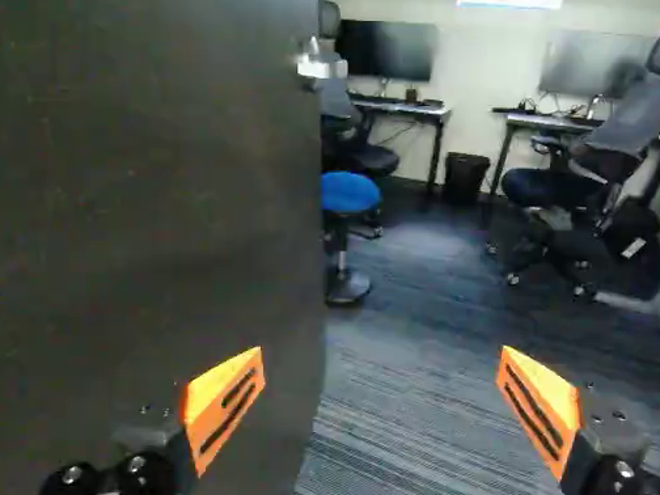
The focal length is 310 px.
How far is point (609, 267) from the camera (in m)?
2.051
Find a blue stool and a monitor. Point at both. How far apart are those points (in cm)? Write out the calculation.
Blue stool: pixel (350, 194), depth ~ 126.9 cm
Monitor: pixel (396, 50), depth ~ 238.2 cm
Offset in the image plane ~ 146.0 cm
Depth offset = 238.2 - 126.9 = 111.3 cm
Straight-line distance = sqrt(offset in the image plane**2 + depth offset**2) = sqrt(146.0**2 + 111.3**2) = 183.6 cm
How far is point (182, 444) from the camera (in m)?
0.115
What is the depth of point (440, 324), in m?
1.485
